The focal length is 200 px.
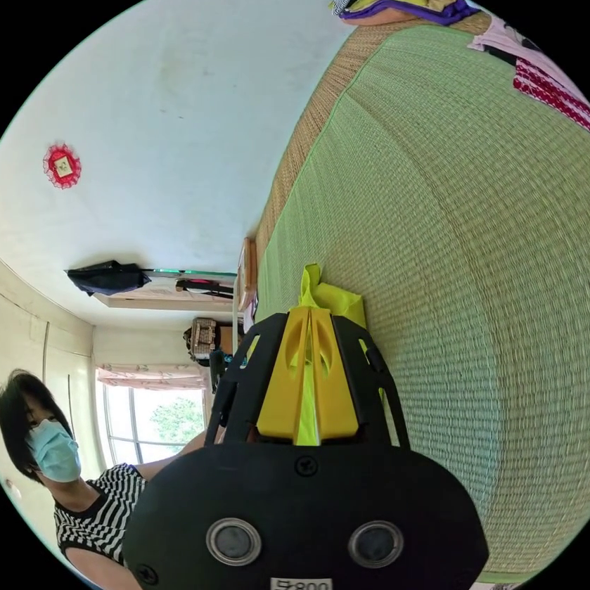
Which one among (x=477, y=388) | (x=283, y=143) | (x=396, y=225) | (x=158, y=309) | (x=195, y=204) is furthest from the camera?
(x=158, y=309)

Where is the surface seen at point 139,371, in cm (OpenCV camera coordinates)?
(-263.3, 119.1, 253.7)

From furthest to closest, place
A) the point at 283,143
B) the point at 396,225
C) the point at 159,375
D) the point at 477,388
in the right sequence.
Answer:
the point at 159,375, the point at 283,143, the point at 396,225, the point at 477,388

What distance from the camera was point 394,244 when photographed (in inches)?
7.67

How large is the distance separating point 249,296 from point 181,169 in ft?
2.33

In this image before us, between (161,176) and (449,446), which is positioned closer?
(449,446)

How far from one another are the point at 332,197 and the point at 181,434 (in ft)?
13.33

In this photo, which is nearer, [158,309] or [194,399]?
[158,309]

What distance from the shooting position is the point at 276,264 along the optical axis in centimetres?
68.0

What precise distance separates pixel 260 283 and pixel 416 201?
0.84 metres

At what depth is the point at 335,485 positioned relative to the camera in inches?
1.37

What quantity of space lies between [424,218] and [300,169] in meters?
0.45

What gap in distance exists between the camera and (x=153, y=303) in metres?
2.12

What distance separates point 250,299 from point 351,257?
2.928 ft

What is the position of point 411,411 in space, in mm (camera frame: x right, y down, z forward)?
(111, 110, 146)

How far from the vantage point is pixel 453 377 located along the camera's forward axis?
115 mm

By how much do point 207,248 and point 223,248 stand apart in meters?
0.11

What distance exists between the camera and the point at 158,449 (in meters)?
2.37

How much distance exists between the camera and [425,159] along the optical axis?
0.15 m

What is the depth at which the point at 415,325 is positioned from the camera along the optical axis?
16.2cm

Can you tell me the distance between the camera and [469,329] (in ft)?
0.36

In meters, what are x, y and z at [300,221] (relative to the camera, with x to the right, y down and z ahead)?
(0.013, -0.185, 0.483)

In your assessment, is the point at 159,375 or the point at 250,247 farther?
the point at 159,375
